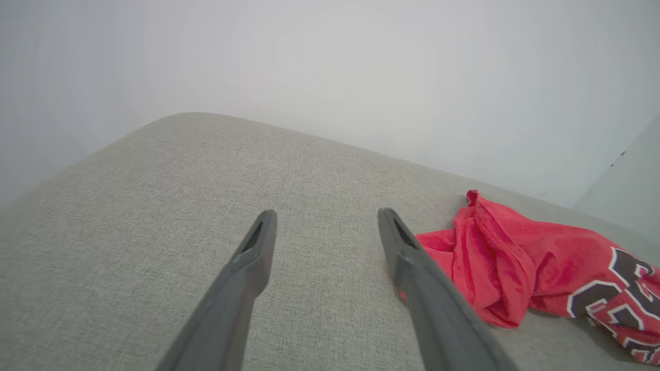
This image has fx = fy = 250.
For this image, determine the depth of point (129, 107).
Answer: 65.6 centimetres.
From where this photo was taken, how far away is point (72, 219)?
Answer: 22.0 centimetres.
Which one is less deep in the scene, point (172, 327) or point (116, 259)?
Answer: Point (172, 327).
